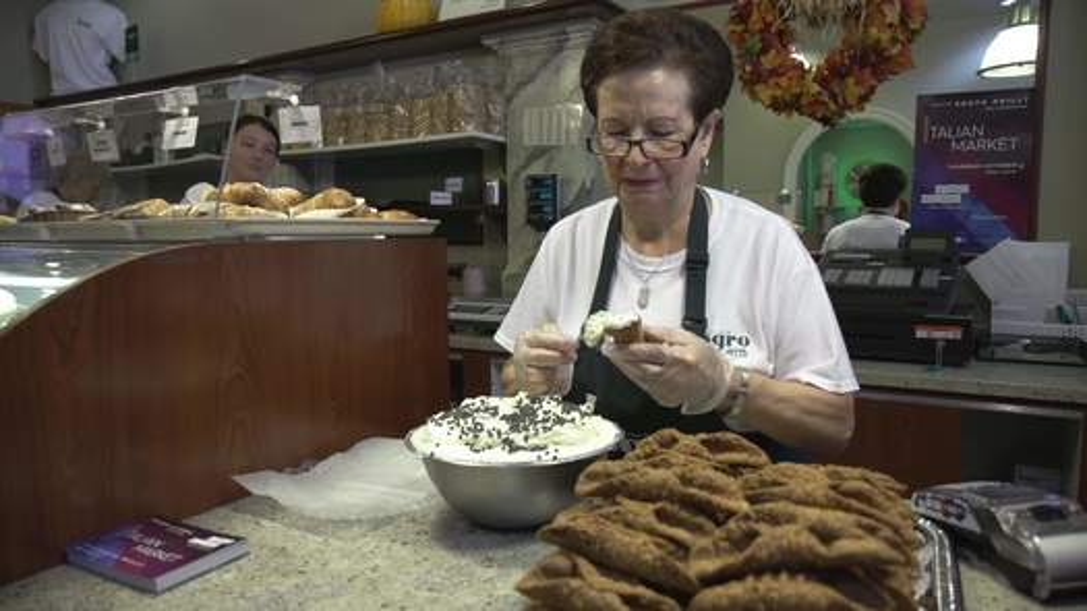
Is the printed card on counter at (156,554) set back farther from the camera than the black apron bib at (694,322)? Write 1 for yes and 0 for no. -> 0
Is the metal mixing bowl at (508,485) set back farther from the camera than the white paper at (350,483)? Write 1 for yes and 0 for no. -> 0
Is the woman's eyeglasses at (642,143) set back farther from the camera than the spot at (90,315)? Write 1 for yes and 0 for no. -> 1
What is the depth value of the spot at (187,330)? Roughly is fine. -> Approx. 50 inches.
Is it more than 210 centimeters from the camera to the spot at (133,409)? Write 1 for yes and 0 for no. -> 0
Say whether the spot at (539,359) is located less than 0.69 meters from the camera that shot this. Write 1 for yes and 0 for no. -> 0
